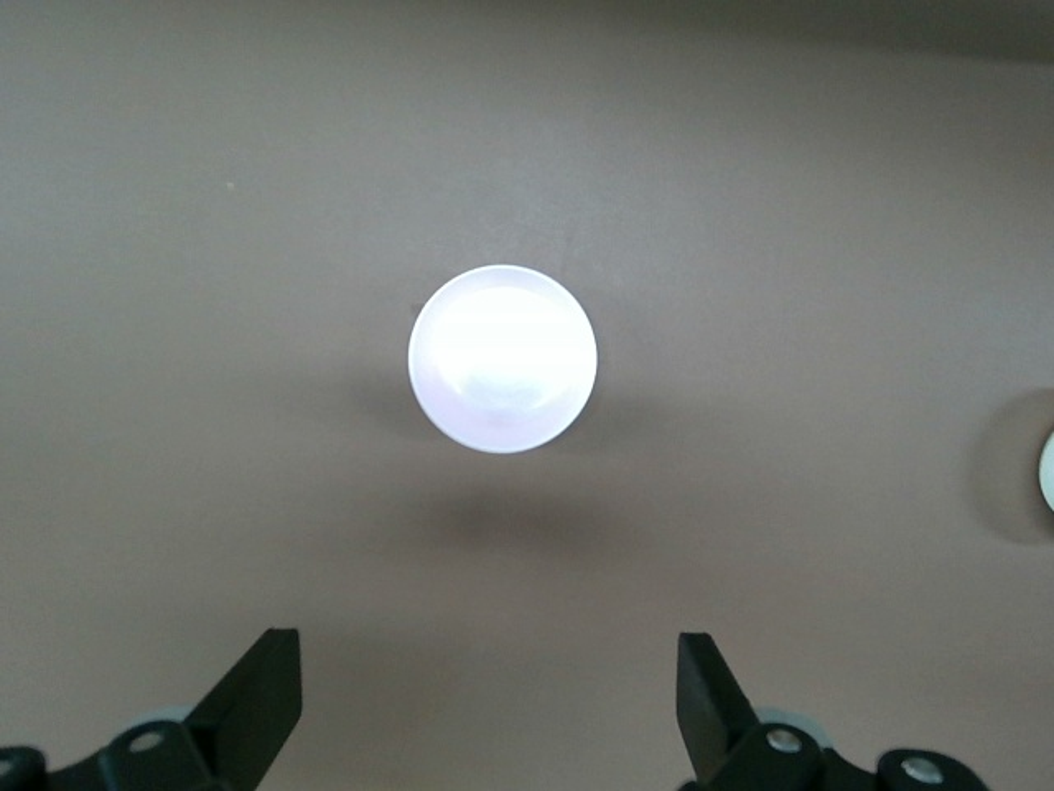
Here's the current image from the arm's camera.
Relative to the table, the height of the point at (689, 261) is 0.0 centimetres.
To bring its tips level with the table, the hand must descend 29.5 centimetres.
